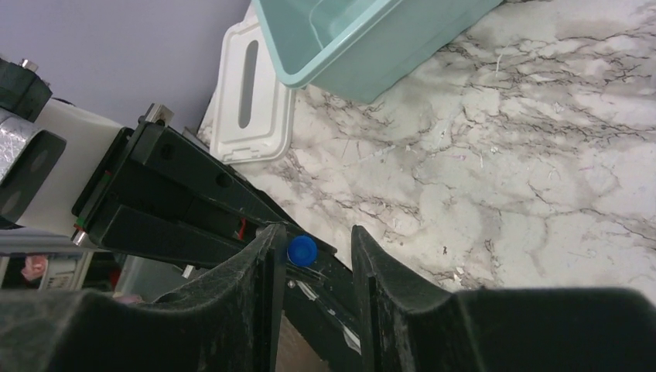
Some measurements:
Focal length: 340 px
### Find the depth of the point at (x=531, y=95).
around 343 mm

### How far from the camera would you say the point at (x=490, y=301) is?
around 33 mm

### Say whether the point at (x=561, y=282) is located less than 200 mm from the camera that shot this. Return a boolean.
false

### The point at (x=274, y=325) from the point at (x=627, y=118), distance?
around 349 mm

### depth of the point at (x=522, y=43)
around 354 mm

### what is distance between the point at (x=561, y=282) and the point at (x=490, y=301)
around 346 mm

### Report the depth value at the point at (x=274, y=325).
around 120 mm

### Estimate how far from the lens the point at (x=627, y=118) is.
around 293 mm

